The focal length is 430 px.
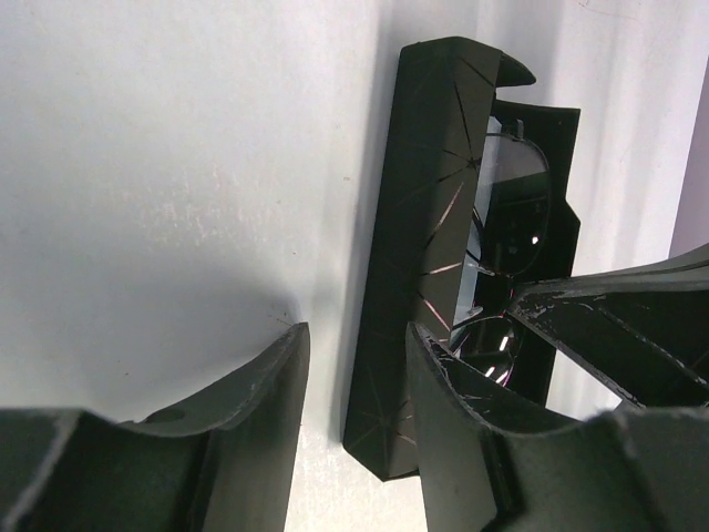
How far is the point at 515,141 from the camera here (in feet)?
0.643

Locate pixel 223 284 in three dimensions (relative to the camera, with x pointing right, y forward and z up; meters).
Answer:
(-0.040, 0.127, -0.004)

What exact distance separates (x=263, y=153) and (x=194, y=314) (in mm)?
51

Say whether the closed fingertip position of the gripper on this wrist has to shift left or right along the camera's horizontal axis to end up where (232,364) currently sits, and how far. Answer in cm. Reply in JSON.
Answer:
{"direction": "left", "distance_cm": 3.8}

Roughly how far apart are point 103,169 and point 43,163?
0.037 feet

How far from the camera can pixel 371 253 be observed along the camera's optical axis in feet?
0.543

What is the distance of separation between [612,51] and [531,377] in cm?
23.6

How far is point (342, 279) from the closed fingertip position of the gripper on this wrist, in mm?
19

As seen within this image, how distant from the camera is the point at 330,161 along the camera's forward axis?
0.478ft

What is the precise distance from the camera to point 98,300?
0.343ft

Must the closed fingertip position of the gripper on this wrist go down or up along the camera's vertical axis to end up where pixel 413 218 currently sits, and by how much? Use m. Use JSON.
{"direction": "up", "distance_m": 0.036}

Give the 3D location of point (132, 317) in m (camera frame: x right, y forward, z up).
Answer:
(-0.058, 0.111, -0.012)

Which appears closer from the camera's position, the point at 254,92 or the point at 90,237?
the point at 90,237

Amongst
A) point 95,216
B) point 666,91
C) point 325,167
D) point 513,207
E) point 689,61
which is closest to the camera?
point 95,216

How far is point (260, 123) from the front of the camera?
0.411ft

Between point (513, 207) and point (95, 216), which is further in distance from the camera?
point (513, 207)

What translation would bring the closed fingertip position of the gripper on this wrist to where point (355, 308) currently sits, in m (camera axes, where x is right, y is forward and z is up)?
(0.001, 0.019, 0.002)

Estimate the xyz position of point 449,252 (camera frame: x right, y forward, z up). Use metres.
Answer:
(0.032, 0.155, 0.006)

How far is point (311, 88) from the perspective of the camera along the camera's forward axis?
0.442ft

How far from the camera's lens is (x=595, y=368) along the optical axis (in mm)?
180

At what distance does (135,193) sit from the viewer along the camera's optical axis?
106 millimetres

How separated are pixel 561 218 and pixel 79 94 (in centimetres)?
19.6

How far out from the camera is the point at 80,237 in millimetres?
99

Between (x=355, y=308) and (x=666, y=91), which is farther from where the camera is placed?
(x=666, y=91)

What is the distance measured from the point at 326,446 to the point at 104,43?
5.93 inches

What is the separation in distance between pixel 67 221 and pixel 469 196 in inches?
4.73

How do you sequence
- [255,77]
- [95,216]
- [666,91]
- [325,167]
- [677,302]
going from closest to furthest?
[95,216] < [255,77] < [325,167] < [677,302] < [666,91]
